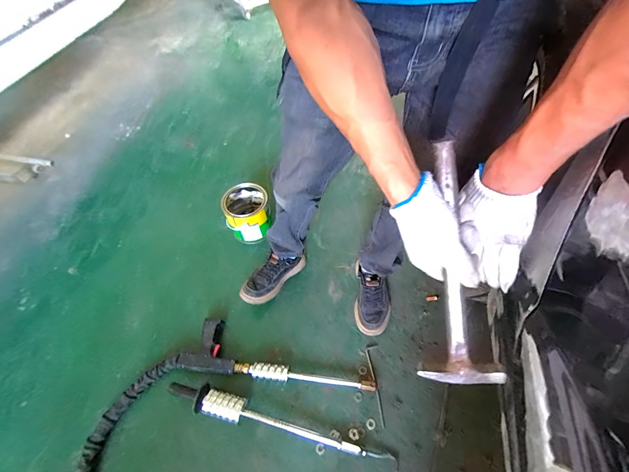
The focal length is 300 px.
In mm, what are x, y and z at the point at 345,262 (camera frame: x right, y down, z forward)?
(110, 94, 1078)

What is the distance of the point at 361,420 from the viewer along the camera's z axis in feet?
2.620

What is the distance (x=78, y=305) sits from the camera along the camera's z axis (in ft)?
3.260

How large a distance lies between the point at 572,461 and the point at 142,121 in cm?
202.6

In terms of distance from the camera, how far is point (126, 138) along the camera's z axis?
1.561 metres

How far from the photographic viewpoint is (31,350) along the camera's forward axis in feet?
2.991

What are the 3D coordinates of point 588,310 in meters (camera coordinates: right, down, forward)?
(0.263, 0.071, 0.290)

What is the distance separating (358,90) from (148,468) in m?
0.949

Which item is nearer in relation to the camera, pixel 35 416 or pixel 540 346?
pixel 540 346

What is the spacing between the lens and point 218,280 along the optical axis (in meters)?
1.073

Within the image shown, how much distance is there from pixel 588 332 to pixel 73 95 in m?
2.428

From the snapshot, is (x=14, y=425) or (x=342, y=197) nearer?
(x=14, y=425)

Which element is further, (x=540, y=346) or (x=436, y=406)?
(x=436, y=406)

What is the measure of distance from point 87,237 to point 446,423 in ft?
4.522

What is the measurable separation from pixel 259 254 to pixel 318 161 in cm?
58.6

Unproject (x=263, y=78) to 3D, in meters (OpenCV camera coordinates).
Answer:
(-0.316, -0.974, 1.867)

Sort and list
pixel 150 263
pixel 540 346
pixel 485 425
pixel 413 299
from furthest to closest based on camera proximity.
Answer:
pixel 150 263, pixel 413 299, pixel 485 425, pixel 540 346

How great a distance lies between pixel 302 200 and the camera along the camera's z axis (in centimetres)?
71.0

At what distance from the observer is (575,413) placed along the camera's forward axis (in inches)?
10.98

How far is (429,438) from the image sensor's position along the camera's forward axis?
768mm

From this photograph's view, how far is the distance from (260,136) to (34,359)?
119.0cm

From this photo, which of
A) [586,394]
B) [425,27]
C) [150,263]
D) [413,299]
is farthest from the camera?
[150,263]

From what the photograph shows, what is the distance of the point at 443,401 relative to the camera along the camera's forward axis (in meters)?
0.815
